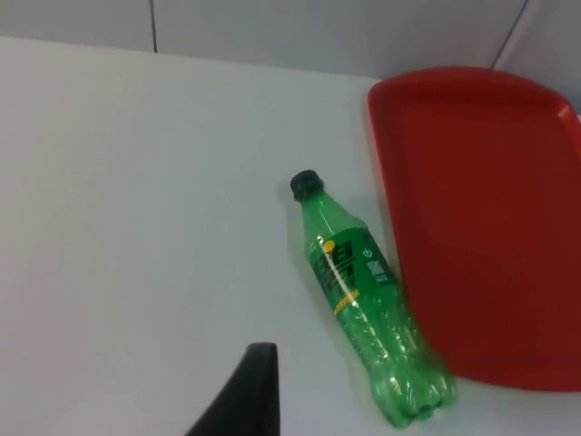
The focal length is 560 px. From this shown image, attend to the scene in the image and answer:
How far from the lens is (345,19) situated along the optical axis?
0.60 m

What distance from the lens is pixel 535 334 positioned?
1.652 ft

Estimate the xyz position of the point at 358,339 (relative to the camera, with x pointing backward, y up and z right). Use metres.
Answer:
(-0.446, -0.089, 0.051)

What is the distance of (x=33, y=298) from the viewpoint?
1.502ft

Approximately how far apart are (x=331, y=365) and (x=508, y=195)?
0.911 ft

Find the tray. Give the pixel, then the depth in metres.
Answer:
(481, 228), 0.563 metres

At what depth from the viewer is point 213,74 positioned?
0.64m

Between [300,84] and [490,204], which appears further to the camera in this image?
[300,84]

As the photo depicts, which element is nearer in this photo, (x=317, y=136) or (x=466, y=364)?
(x=466, y=364)

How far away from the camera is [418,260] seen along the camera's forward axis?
528mm

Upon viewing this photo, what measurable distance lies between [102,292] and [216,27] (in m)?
0.32

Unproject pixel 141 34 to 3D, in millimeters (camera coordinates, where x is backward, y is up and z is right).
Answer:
(-618, 212, -168)

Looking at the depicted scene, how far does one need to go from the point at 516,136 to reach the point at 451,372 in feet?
1.05

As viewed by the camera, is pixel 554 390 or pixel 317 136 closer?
pixel 554 390

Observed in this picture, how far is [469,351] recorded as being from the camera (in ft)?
1.59

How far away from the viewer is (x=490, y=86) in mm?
658

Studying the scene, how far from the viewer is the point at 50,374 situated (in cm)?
42.7

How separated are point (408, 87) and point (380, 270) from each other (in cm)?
27.7
